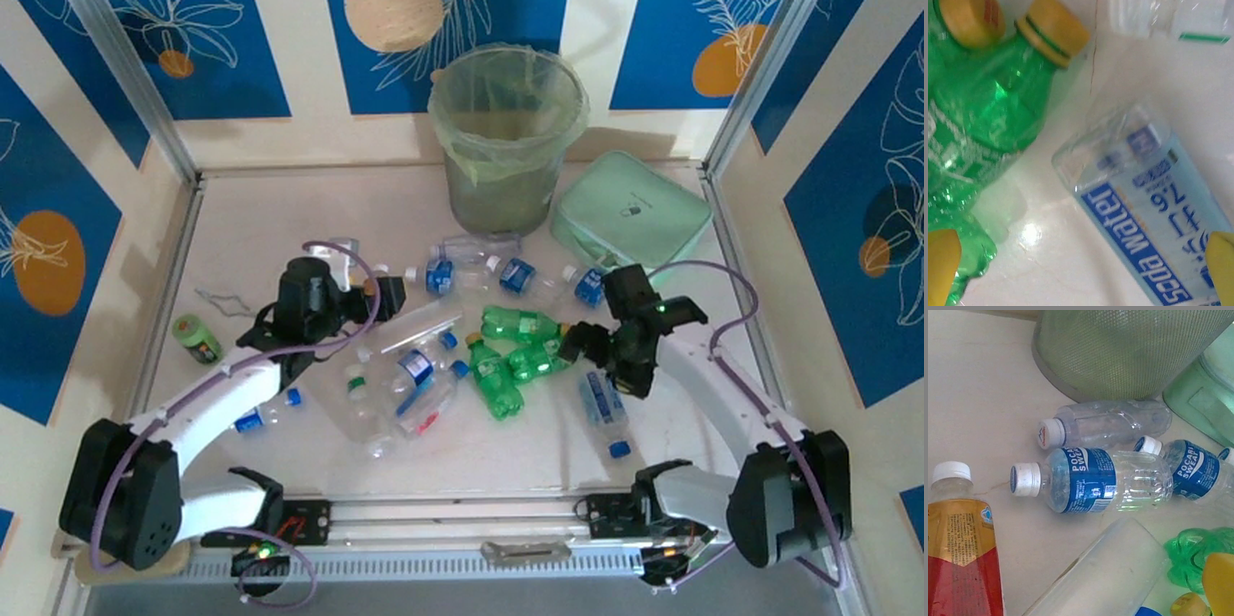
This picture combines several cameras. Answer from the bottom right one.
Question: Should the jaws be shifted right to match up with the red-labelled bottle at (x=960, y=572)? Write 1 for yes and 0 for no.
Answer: 0

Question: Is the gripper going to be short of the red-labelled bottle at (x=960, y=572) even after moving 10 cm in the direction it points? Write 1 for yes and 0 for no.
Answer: 0

